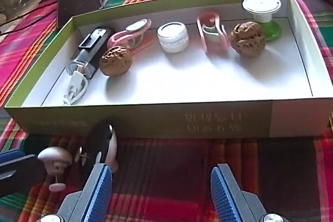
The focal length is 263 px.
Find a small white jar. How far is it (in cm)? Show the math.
Pixel: (172, 37)
Edges: (159, 42), (188, 33)
Span in pixels = √((188 - 159)² + (42 - 33)²) = 30 px
Real span ≈ 2.7 cm
Distance = focal length × real span / span in pixels = 263 × 2.7 / 30 = 23.7 cm
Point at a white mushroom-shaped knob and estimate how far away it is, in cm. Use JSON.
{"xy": [55, 157], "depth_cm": 16.4}
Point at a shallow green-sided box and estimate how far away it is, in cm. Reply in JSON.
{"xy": [144, 123], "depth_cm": 16.6}
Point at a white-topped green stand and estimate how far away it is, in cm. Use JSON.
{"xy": [263, 10], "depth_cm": 19.5}
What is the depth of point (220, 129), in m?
0.155
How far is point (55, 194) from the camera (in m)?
0.168
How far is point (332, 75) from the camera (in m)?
0.172
